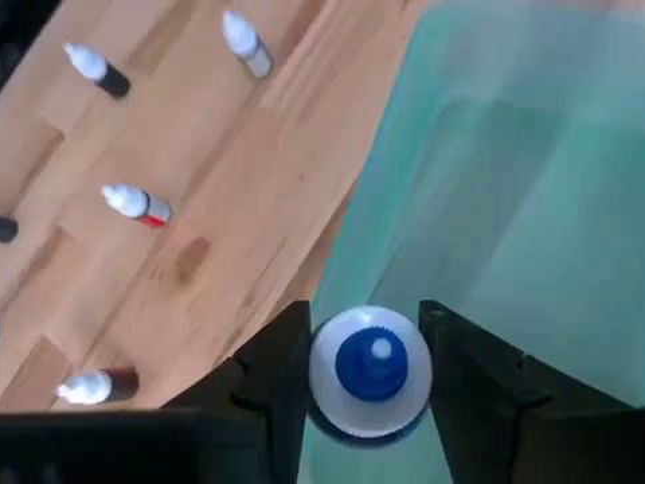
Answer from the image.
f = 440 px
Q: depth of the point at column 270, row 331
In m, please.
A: 0.086 m
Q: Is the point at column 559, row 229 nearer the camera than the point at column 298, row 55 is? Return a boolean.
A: true
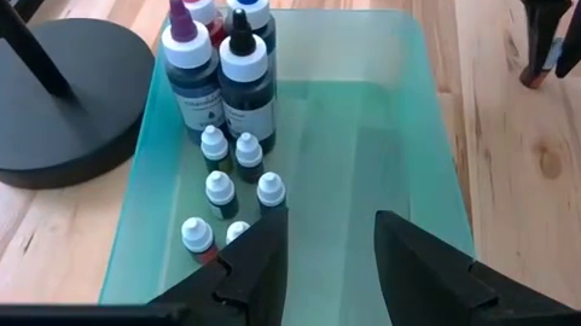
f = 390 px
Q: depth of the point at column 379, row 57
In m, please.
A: 0.331 m
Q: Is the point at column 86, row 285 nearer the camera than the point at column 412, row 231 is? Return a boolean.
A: false
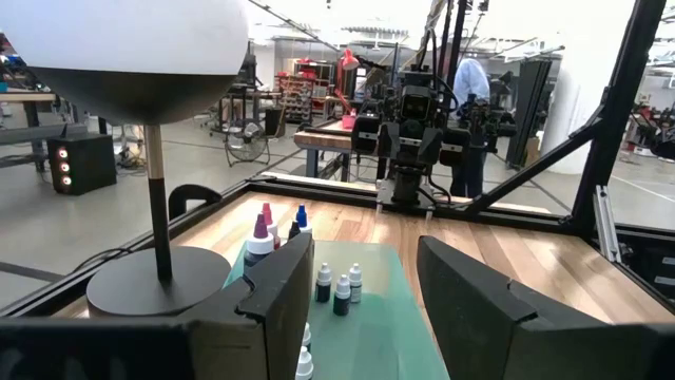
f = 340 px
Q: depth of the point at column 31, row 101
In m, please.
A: 3.357 m
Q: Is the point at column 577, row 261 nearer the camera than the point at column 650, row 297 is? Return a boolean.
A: false
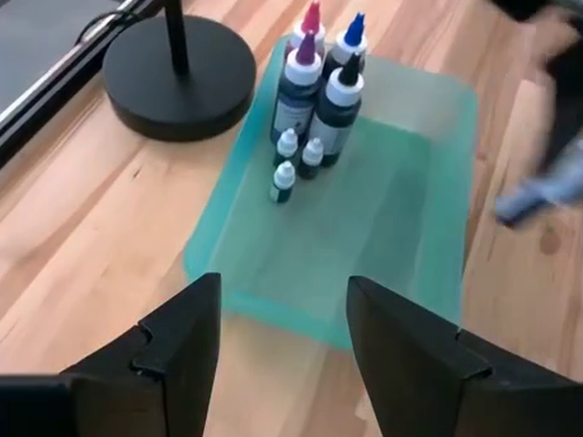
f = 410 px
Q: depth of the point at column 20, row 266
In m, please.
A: 0.313 m
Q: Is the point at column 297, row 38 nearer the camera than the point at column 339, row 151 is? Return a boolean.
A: true
